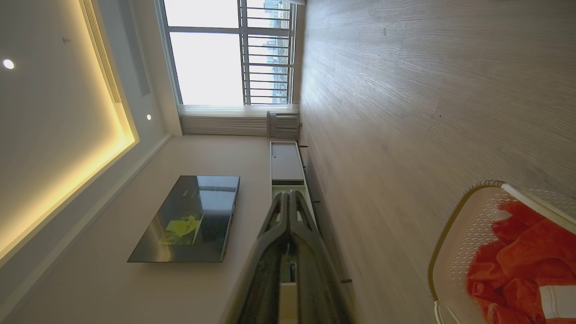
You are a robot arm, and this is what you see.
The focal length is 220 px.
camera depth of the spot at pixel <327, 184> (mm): 2033
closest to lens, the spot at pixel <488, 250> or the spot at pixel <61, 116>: spot at pixel <488, 250>
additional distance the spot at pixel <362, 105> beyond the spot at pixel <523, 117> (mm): 815
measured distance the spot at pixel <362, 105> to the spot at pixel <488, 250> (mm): 957
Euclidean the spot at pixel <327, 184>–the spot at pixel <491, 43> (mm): 1621
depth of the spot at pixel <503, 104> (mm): 466
